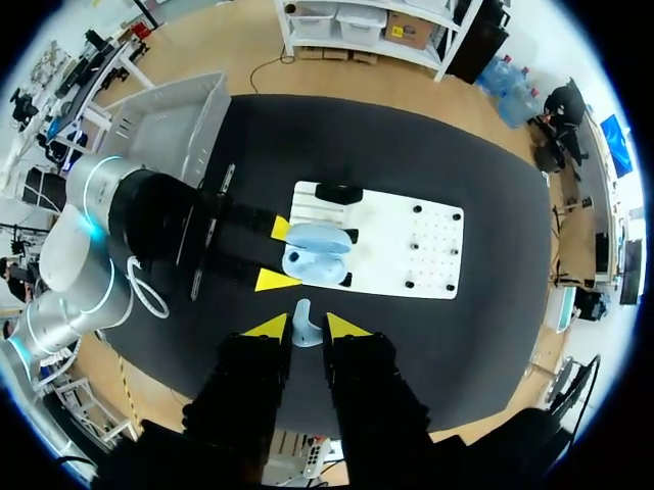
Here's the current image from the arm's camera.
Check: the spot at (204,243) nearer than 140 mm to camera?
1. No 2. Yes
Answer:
1.
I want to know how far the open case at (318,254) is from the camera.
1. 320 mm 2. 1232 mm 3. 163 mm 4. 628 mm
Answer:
3.
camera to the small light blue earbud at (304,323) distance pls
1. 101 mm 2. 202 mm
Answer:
1.
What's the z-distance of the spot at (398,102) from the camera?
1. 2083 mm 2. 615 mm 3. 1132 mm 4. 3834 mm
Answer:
3.
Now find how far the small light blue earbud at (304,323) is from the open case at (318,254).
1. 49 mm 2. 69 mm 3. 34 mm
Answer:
2.
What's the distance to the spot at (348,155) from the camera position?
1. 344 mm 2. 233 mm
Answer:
1.
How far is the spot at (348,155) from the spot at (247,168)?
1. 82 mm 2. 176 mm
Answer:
2.
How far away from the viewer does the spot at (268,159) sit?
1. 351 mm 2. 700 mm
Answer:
1.
